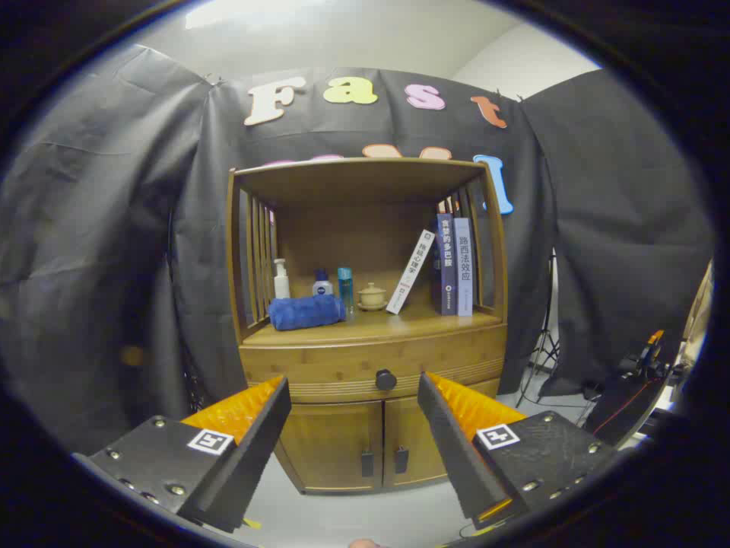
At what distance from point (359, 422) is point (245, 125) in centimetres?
119.2

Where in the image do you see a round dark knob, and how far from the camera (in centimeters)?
[385, 379], 39.5 centimeters

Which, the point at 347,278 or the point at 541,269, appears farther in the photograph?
the point at 541,269

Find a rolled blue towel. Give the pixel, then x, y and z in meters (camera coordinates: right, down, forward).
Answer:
(306, 313), at (-0.129, 0.098, 0.528)

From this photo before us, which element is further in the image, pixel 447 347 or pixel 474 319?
pixel 474 319

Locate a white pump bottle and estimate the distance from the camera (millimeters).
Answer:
(281, 278), 685 millimeters

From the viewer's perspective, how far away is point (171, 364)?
577mm

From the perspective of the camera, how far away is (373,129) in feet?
2.665

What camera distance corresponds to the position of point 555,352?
3.378 ft

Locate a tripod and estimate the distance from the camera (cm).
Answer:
[545,350], 107.7 cm

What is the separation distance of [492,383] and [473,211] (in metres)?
0.472

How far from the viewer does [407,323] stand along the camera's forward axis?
52.7 centimetres

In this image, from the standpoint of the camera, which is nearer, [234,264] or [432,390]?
[432,390]

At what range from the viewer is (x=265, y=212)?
66.9 centimetres

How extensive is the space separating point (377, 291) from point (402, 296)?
87 mm

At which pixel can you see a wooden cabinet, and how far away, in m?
[334,449], 0.435 m

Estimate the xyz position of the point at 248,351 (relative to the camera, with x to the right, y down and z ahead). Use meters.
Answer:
(-0.218, 0.164, 0.409)

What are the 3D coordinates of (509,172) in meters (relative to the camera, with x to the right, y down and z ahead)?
(0.652, -0.529, 0.894)

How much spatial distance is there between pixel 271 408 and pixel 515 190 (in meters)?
1.175

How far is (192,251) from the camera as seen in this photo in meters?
0.696

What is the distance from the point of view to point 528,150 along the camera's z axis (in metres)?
0.897

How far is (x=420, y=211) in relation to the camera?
0.822 metres

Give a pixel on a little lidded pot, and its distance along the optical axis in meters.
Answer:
(372, 296), 0.696 meters
